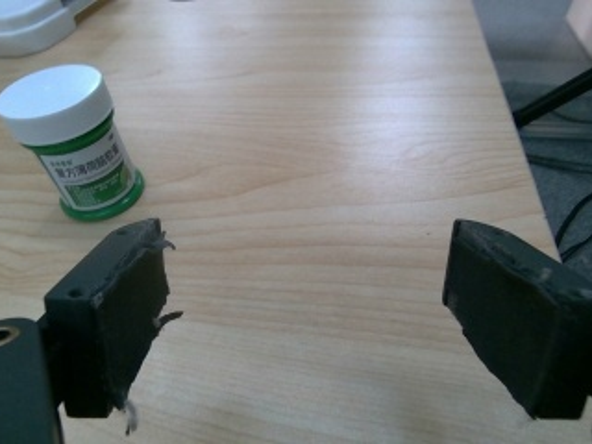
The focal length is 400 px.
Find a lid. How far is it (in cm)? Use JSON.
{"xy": [54, 104], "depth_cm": 14.6}
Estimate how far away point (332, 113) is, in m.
0.219
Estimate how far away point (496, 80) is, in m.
0.228
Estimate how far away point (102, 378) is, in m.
0.067
